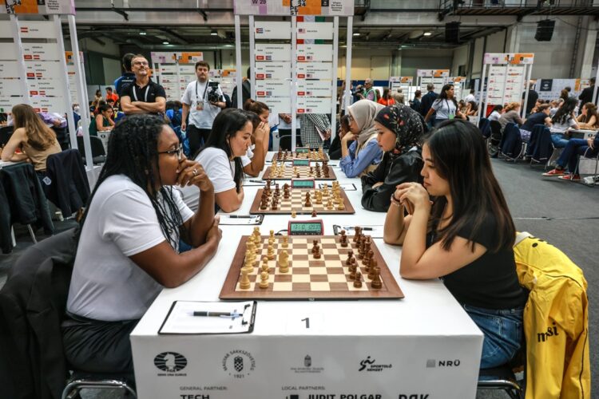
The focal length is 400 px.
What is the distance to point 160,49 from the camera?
1841 centimetres

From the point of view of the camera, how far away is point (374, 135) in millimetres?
3197

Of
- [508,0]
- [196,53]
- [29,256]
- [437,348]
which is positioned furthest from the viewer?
[508,0]

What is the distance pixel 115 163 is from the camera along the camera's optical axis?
4.61ft

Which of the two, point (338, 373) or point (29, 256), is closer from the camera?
point (338, 373)

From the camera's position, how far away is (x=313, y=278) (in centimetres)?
140

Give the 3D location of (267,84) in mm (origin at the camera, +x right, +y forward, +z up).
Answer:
(-440, 5445, 1568)

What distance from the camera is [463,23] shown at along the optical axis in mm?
12180

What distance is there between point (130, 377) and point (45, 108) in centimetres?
497

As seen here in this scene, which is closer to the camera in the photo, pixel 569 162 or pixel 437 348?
pixel 437 348

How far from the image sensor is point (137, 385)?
112 centimetres

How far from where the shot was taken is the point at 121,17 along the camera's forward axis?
11.8 m

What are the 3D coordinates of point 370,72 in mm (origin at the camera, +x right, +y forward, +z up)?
(3461, 19406, 6169)

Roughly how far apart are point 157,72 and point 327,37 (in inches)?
311

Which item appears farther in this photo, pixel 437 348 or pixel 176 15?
pixel 176 15

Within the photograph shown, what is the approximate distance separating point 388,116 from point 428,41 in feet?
57.1

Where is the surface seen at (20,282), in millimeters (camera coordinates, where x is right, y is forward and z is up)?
(-865, 1241, -258)

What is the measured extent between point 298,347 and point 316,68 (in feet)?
15.8

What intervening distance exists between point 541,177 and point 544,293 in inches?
257

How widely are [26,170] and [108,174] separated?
267cm

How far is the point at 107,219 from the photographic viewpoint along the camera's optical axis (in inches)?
49.8

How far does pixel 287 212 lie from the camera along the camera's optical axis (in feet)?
7.29

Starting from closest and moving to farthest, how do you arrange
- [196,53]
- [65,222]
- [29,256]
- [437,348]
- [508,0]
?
[437,348], [29,256], [65,222], [196,53], [508,0]
